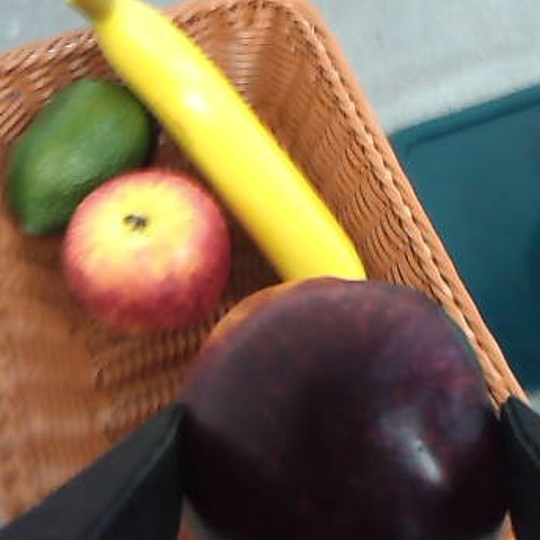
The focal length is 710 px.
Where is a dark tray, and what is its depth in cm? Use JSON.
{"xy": [509, 234], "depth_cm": 38.7}
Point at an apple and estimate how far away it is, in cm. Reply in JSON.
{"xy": [145, 248], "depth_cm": 28.9}
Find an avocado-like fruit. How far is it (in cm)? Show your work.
Pixel: (77, 154)
Endpoints: (10, 200), (136, 99)
Span in pixels = √((136 - 10)² + (200 - 99)²) = 161 px
True span ≈ 7.4 cm
Distance = focal length × true span / span in pixels = 710 × 7.4 / 161 = 32.6 cm
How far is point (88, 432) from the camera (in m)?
0.308
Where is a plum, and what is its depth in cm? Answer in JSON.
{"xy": [344, 467], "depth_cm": 9.7}
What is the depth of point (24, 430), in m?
0.274
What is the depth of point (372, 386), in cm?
10.2
